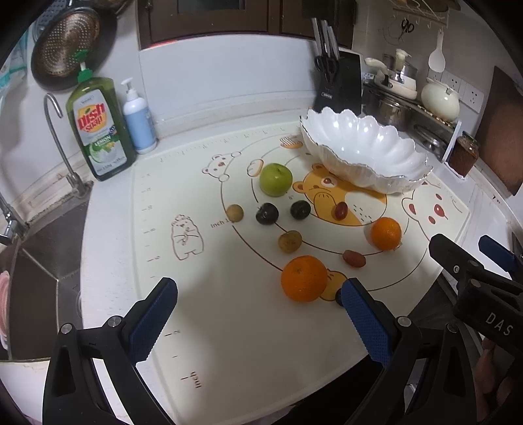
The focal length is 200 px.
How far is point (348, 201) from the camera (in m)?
0.301
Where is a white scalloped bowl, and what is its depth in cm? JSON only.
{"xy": [363, 152], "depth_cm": 40.0}
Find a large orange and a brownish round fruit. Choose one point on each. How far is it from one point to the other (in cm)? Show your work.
Large orange: pixel (304, 278), depth ≈ 18.0 cm
Brownish round fruit: pixel (289, 241), depth ≈ 22.5 cm
Offset in the image plane ≈ 3.1 cm
Depth offset = 22.5 - 18.0 = 4.5 cm
Distance = √(offset in the image plane² + depth offset²) = √(3.1² + 4.5²) = 5.5 cm
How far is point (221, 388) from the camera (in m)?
0.140
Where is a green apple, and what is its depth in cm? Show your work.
Location: (275, 176)
Edge pixels: (259, 179), (292, 179)
Size in pixels = 292 - 259 = 33 px
True size ≈ 4.7 cm
Depth = focal length × true size / size in pixels = 200 × 4.7 / 33 = 28.5 cm
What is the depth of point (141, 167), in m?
0.367
